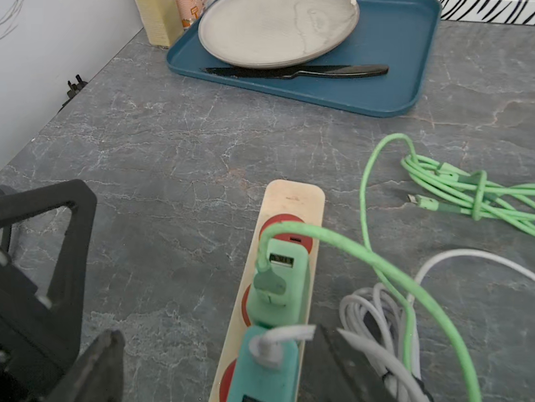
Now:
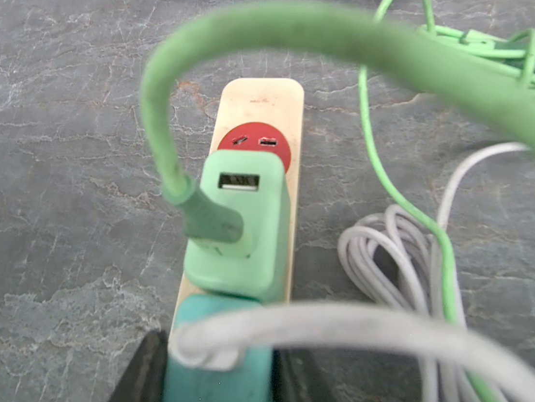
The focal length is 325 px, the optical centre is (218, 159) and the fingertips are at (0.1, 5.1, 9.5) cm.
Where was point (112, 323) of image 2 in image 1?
[171, 343]
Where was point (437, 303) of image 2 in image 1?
[401, 354]
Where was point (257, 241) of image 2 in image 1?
[290, 297]
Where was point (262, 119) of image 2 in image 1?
[294, 212]
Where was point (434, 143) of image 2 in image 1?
[414, 241]
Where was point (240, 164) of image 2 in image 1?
[283, 250]
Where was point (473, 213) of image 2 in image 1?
[438, 297]
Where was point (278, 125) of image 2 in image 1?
[305, 218]
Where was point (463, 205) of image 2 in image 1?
[432, 290]
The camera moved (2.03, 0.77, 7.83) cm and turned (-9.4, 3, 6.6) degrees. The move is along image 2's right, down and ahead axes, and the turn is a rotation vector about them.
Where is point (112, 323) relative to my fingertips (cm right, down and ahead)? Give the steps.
Same point in image 1: (171, 343)
Lens distortion: small
Corrected for the turn = (171, 343) rotated by (9.4, -3, -6.6) degrees = (175, 284)
Parallax in x = 175 - 112 = 63 px
Pixels from centre = 175 - 218 = -43 px
Depth = (focal length * move right - pixels from centre * move ahead) / parallax = (325 * 2.03 - (-43) * 7.83) / 63 = (659.75 - (-336.69)) / 63 = 996.44 / 63 = 15.8 cm
Right of the camera: about -5.2 cm
Down from the camera: about 7.4 cm
From the fingertips = (right, down, depth) - fingertips = (-5.2, 7.4, 15.8) - (0.1, 5.1, 9.5) = (-5.3, 2.3, 6.3) cm
Would closing now pinch that exact spot? no
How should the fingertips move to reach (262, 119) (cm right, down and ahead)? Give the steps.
Same point in image 1: (294, 212)
Lens distortion: small, but non-square pixels can throw off triangulation
Depth by eye: about 16.3 cm
Right of the camera = (x - centre x) * depth / focal length = (262 - 218) * 16.3 / 325 = 2.2 cm
Down from the camera = (y - centre y) * depth / focal length = (119 - 159) * 16.3 / 325 = -2.0 cm
From the fingertips = (right, down, depth) - fingertips = (2.2, -2.0, 16.3) - (0.1, 5.1, 9.5) = (2.1, -7.1, 6.8) cm
Would closing now pinch that exact spot? no
